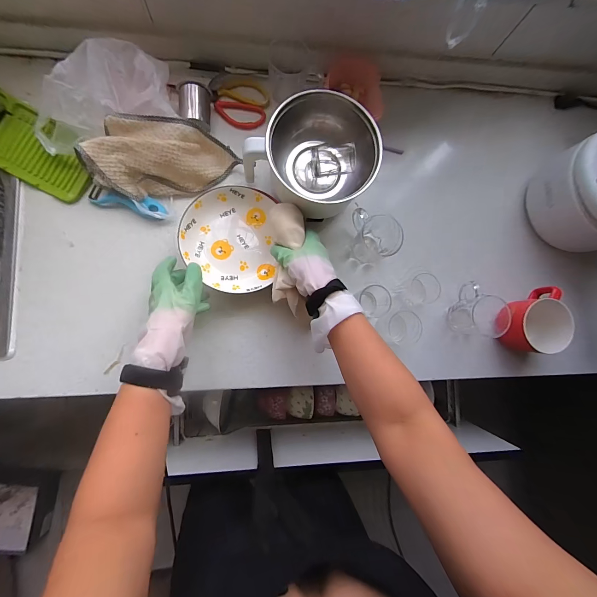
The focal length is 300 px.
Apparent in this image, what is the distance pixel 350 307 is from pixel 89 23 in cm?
62.5

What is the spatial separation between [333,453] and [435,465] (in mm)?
373

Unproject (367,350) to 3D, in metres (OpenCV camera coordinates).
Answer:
(0.085, 0.064, 0.369)

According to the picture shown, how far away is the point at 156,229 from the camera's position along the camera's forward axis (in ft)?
1.696

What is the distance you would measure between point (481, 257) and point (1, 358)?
0.947 metres

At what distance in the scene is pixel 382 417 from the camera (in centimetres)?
34.4

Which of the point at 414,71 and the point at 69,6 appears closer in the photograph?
the point at 69,6

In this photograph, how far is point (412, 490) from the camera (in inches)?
11.12

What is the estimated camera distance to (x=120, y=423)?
0.319 m

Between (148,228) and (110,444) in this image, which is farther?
(148,228)

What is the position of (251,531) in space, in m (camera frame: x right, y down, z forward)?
(-0.058, 0.292, 0.375)

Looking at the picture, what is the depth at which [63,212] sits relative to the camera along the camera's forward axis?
50.3 centimetres

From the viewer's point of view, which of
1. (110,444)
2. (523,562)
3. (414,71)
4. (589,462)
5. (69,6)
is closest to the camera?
(523,562)

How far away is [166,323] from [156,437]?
0.424 feet

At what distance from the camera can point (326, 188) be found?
510 millimetres

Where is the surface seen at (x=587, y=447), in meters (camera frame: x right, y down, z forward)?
(0.805, 0.414, 0.836)

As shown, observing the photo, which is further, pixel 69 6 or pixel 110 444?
pixel 69 6

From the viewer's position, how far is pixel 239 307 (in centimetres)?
54.2

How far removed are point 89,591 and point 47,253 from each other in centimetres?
48.9

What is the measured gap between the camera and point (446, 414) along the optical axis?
81.2cm

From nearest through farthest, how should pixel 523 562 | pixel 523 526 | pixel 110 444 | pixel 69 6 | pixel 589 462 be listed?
pixel 523 562 → pixel 523 526 → pixel 110 444 → pixel 69 6 → pixel 589 462

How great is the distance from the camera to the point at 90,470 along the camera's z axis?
0.297 meters

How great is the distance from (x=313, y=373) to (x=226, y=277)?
224 millimetres
